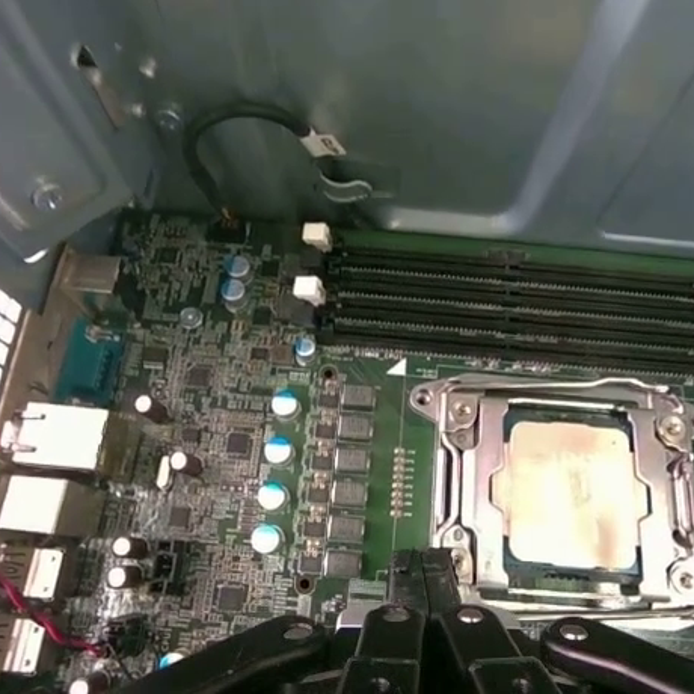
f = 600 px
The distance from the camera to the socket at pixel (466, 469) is 0.186 metres.
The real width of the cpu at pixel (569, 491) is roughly 0.050 metres.
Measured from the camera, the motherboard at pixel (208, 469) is 0.188 metres away.
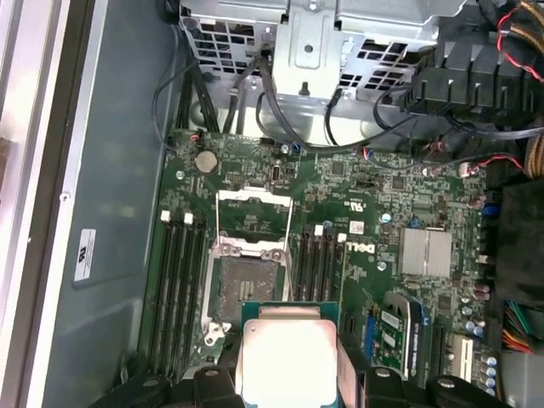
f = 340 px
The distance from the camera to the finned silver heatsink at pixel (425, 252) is 0.300 metres.
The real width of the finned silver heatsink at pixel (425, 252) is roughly 0.046 metres.
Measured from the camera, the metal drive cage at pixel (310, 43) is 0.240 metres away.
